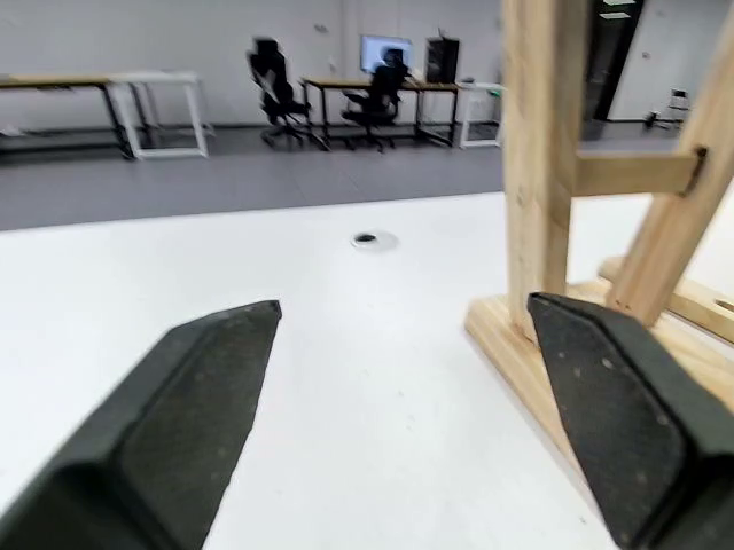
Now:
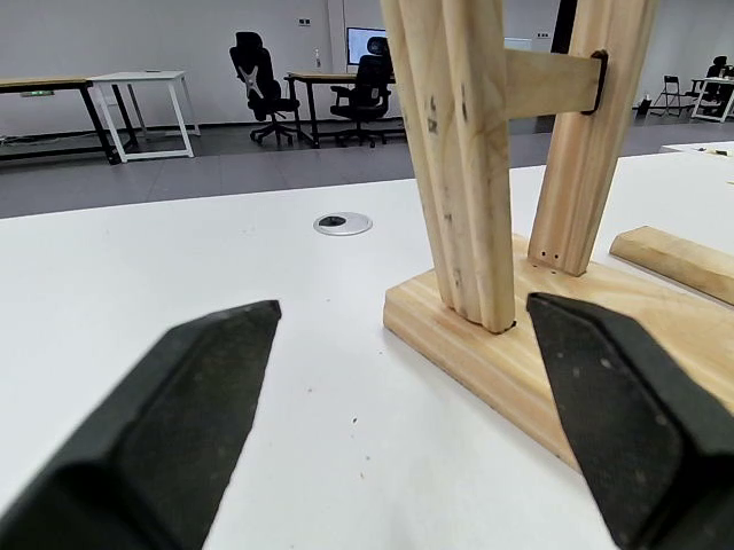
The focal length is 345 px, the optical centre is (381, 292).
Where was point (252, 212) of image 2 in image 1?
[295, 228]
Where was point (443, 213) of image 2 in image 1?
moved
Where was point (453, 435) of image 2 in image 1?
[473, 416]
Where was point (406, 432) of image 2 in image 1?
[438, 412]
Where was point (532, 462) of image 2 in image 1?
[530, 436]
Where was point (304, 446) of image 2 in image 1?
[365, 418]
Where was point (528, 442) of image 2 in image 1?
[527, 422]
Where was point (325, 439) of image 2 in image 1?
[379, 414]
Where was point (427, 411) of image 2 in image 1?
[453, 398]
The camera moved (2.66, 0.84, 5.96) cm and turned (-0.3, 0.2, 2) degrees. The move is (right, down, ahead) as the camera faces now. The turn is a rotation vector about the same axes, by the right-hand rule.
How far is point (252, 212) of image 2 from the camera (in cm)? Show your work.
Match in image 1: (295, 228)
Lens distortion: small
Without the rotation = (295, 228) rotated by (0.3, -0.2, -2) degrees = (291, 229)
Parallax in x = 291 − 252 = 39 px
Pixels from centre = 291 − 381 = -90 px
Depth = (focal length × move right − pixels from centre × move ahead) / parallax = (345 × 2.66 − (-90) × 5.96) / 39 = (917.7 − (-536.4)) / 39 = 1454.1 / 39 = 37.3 cm
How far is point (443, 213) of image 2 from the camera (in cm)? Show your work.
Match in image 1: it moved, so can't triangulate
Estimated depth ≈ 16.0 cm
